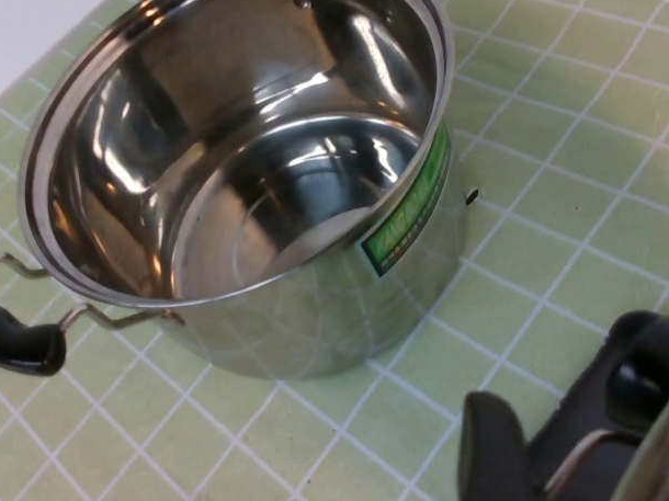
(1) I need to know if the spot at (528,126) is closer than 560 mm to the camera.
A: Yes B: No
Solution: A
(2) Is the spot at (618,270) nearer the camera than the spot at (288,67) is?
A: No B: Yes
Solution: B
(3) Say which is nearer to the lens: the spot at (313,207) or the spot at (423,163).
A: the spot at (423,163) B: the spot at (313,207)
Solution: A
